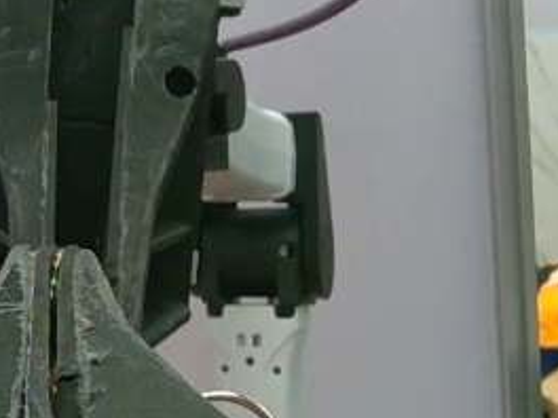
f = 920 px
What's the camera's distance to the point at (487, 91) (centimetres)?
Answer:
about 88.7 centimetres
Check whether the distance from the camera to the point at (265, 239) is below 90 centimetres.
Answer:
yes
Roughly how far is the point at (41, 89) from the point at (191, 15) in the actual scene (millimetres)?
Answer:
about 44 millimetres
